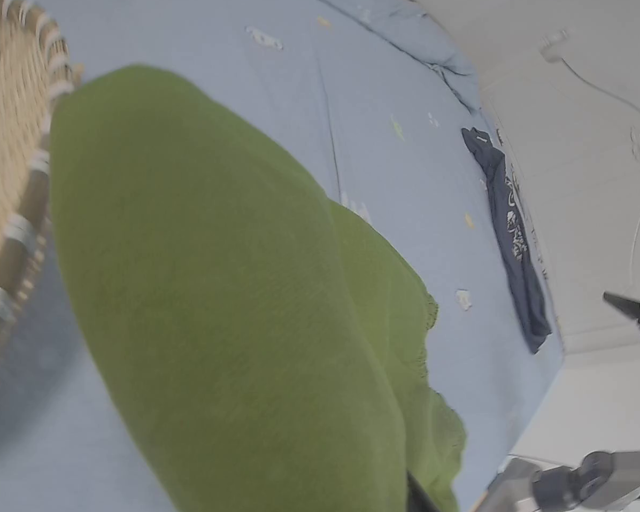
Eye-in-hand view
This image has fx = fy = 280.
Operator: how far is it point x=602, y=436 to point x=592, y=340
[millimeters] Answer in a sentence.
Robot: The straight-line distance between point x=602, y=436 and point x=592, y=340 is 358 millimetres.
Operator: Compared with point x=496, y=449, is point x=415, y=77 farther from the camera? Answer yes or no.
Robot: Yes
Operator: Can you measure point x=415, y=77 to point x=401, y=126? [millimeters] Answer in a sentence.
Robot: Going straight from point x=415, y=77 to point x=401, y=126 covers 292 millimetres.
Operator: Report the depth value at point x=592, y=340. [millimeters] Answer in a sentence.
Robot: The range from the camera to point x=592, y=340 is 669 millimetres.
